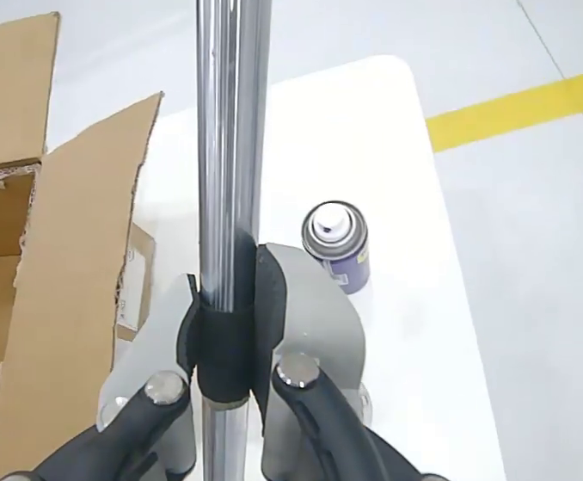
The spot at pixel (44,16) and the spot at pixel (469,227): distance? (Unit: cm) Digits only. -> 86.0
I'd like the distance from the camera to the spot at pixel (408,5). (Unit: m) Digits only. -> 1.224
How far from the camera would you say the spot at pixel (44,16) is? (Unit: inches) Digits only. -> 12.0
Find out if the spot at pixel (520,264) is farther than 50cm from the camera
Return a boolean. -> True
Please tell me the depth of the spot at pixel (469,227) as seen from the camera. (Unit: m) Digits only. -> 0.932
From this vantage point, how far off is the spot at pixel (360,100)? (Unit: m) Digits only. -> 0.432
